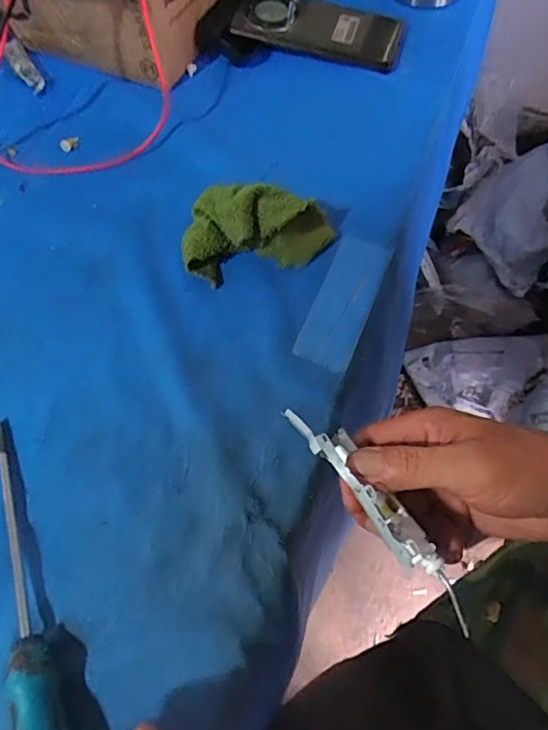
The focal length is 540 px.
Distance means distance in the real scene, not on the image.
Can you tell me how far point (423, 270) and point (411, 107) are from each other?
49.5 centimetres

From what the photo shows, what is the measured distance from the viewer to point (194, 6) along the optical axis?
0.50m

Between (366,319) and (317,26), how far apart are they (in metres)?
0.32

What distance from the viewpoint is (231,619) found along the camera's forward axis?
308 millimetres

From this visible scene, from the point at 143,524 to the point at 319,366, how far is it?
0.514 ft

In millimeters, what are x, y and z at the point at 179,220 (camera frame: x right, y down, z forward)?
(-79, -122, 451)

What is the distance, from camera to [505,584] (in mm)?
364

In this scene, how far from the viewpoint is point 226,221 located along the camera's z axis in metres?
0.39

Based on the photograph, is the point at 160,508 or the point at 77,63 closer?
the point at 160,508

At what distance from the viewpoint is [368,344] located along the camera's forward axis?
0.41 metres

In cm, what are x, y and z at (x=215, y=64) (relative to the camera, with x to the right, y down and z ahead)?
(-5.7, -29.6, 52.9)

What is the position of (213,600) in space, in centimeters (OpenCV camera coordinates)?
(-3.6, 13.8, 31.4)

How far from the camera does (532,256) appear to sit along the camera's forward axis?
995mm

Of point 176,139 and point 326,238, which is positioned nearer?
point 326,238

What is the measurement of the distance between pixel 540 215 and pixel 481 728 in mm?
905

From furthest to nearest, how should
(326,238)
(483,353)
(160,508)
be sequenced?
(483,353) → (326,238) → (160,508)

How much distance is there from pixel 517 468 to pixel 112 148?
432mm

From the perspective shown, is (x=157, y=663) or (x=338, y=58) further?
(x=338, y=58)

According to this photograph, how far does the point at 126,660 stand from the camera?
11.84 inches

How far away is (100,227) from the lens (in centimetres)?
45.9

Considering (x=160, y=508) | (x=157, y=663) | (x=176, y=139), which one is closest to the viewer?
(x=157, y=663)

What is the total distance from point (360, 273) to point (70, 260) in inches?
9.45

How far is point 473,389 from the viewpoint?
1.01 meters
